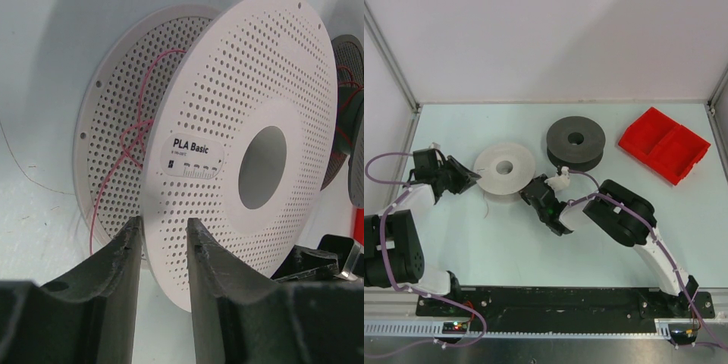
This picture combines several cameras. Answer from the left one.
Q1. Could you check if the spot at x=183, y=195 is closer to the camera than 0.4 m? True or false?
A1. True.

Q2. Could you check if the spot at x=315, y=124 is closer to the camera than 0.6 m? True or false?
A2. True.

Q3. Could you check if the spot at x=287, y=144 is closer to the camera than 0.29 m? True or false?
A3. True.

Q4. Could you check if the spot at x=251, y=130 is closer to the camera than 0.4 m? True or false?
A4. True.

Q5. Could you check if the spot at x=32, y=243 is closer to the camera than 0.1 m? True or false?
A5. False.

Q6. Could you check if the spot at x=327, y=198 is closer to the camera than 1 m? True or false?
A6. True.

